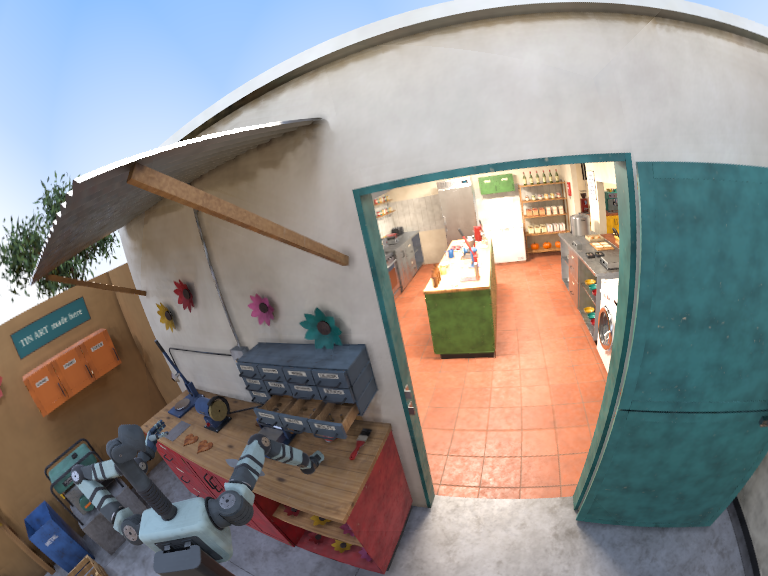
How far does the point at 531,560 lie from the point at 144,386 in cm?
375.0

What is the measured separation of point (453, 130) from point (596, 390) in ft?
8.993

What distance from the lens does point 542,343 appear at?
132.85 inches

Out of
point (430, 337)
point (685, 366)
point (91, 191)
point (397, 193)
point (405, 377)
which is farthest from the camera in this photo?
point (397, 193)

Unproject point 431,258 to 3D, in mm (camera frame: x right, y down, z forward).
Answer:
(1202, -746, 7748)

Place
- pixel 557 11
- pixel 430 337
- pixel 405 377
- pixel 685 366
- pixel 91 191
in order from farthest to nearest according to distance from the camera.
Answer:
pixel 430 337, pixel 405 377, pixel 685 366, pixel 557 11, pixel 91 191

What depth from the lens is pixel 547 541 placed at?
4.157 ft

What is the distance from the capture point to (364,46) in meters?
0.896

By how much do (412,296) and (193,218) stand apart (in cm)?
467.9

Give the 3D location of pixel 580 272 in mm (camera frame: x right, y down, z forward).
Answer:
(2571, -203, 3488)

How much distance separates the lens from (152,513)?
604 mm

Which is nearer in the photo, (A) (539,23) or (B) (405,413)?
(A) (539,23)

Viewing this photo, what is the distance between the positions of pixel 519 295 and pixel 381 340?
13.533ft

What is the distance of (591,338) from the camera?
314.5cm

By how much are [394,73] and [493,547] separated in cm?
250.7

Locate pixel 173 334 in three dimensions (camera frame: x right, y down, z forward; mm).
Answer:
(-1677, 370, 2055)

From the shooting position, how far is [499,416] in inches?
98.18

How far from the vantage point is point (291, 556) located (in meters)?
1.505

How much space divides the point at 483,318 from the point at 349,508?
257.6 cm

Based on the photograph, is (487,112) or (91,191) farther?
(487,112)

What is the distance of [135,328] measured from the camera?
2369 millimetres

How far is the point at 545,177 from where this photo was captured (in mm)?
5793

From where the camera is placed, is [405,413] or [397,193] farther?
[397,193]
